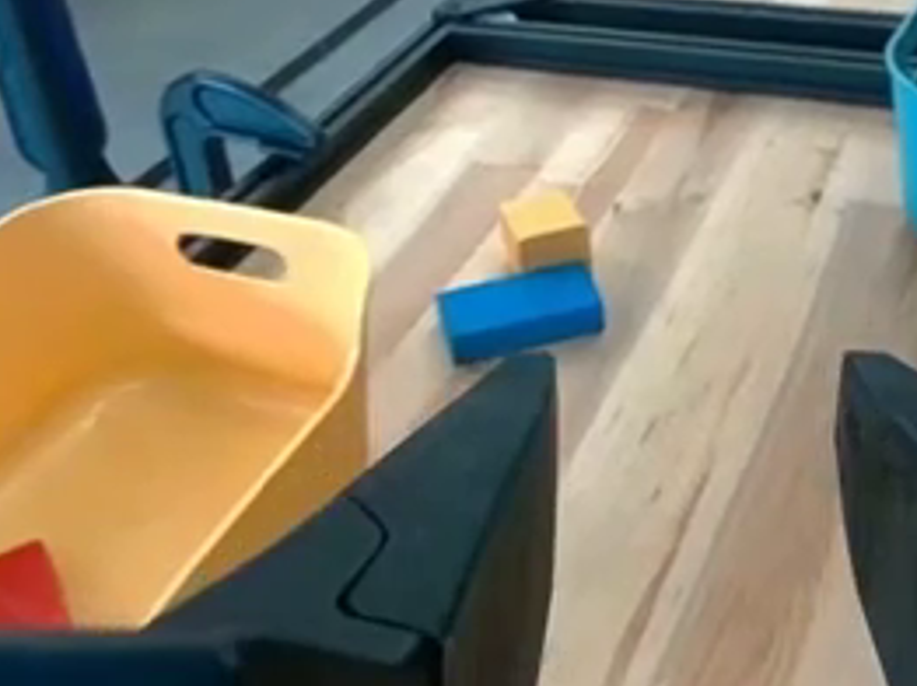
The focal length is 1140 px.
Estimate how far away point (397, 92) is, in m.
0.607
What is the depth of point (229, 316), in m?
0.399
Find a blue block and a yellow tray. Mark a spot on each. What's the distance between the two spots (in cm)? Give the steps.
Blue block: at (509, 313), depth ≈ 43.1 cm
Yellow tray: at (89, 397), depth ≈ 41.0 cm
Offset across the image ≈ 15.4 cm
Depth offset = 43.1 − 41.0 = 2.1 cm
Total distance = √(offset across the image² + depth offset²) = √(15.4² + 2.1²) = 15.5 cm
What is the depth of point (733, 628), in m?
0.322
